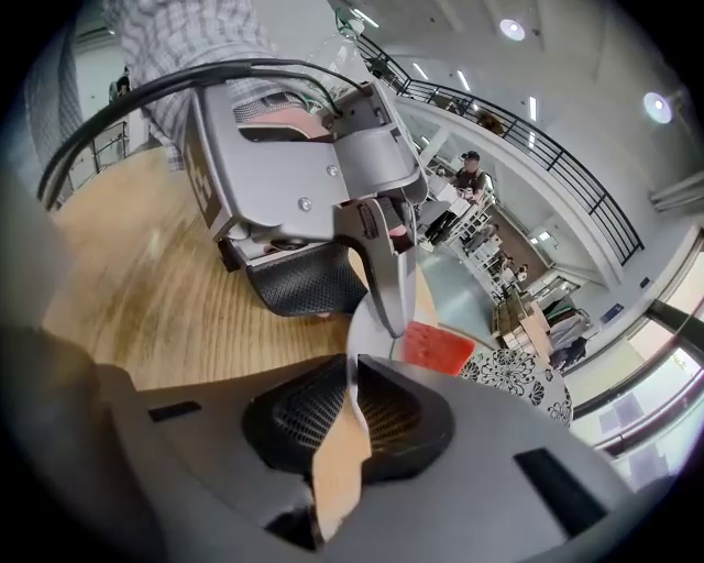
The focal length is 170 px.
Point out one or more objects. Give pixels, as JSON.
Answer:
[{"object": "wedge", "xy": [436, 346]}]

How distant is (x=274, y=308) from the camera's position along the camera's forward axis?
0.360 feet

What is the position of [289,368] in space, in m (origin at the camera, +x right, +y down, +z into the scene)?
(-0.027, 0.040, 0.064)

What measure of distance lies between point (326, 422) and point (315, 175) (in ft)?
0.438

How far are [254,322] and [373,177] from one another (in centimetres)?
13.0

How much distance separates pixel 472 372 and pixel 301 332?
20.49 inches

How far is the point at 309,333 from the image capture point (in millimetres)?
131

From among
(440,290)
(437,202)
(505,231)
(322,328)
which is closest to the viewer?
(322,328)

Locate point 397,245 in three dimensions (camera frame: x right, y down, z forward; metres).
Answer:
(0.032, -0.021, 0.114)

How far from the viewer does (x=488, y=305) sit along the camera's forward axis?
2.681 m

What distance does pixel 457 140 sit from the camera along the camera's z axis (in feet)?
9.807

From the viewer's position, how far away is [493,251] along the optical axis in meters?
4.228

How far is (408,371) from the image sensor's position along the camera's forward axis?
0.064 metres

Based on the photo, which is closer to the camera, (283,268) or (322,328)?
(283,268)

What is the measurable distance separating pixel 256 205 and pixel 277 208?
0.033 ft

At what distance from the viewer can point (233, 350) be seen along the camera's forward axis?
0.093m

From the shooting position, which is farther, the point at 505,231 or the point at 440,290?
the point at 505,231

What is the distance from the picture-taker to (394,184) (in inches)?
3.69
